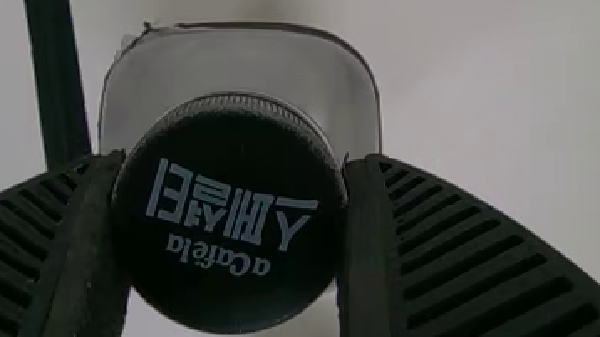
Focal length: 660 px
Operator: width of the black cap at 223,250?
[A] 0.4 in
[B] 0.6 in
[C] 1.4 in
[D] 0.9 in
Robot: C
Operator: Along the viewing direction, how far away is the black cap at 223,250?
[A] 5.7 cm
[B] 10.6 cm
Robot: B
